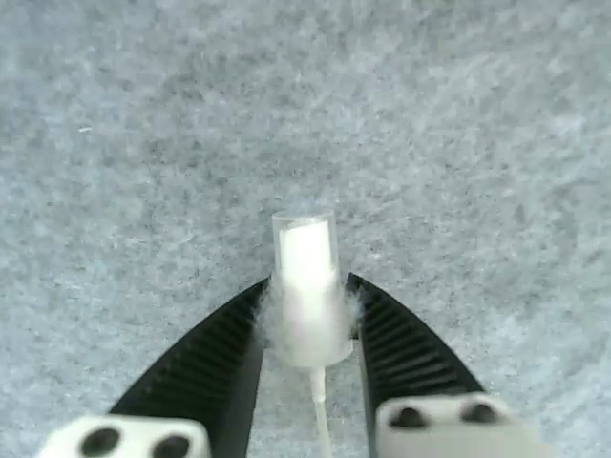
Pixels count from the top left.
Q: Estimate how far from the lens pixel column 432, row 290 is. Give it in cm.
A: Pixel column 432, row 290 lies at roughly 14.2 cm from the camera.
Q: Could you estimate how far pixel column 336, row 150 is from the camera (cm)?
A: Pixel column 336, row 150 is at a depth of 11.7 cm.
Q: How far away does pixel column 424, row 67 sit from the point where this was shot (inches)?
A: In this image, the depth of pixel column 424, row 67 is roughly 4.2 in.
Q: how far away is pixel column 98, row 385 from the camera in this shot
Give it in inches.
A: The distance between the lens and pixel column 98, row 385 is 6.8 in.
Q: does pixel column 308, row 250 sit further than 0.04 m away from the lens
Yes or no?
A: Yes
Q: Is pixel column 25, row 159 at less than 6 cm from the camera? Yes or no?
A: No
